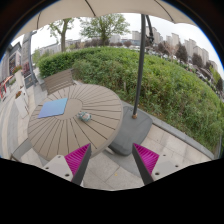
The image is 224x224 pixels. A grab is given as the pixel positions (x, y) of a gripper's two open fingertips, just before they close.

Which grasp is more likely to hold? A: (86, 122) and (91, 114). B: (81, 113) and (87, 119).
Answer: A

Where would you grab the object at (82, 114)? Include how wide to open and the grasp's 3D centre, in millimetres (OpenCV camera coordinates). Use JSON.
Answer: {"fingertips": [[81, 122], [89, 112]], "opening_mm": 88, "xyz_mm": [-167, 34, 525]}

